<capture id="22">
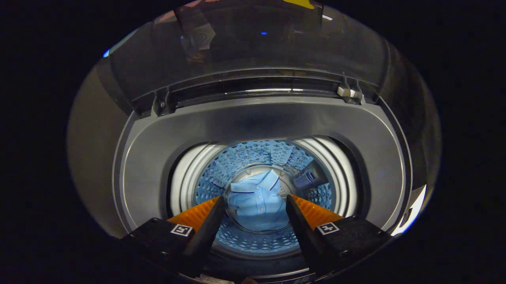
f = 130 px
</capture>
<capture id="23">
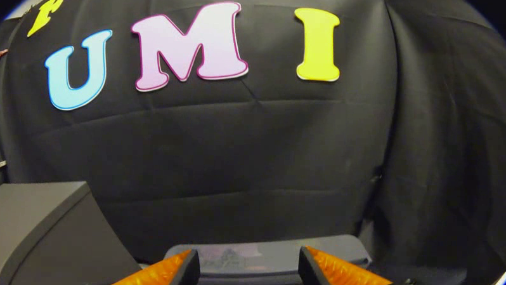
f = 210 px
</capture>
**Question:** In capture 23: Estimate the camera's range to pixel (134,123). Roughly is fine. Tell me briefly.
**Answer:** Looks like 60cm.

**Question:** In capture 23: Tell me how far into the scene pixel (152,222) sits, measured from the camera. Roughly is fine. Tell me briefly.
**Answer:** Depth: 69cm.

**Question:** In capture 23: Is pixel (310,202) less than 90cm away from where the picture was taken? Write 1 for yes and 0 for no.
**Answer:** 1

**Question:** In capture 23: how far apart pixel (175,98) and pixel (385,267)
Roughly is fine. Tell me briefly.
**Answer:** Close to 113cm.

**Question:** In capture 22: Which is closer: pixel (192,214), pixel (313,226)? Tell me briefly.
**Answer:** Pixel (313,226), I think.

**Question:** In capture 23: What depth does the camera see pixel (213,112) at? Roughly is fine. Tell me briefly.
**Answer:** Approximately 62cm.

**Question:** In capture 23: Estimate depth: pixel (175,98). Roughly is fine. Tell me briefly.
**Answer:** 60cm or so.

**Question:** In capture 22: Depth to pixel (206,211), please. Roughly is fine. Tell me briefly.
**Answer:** Depth: 11cm.

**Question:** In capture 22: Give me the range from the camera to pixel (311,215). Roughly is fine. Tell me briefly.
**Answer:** Maybe 9cm.

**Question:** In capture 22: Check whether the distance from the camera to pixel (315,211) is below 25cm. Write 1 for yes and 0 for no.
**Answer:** 1

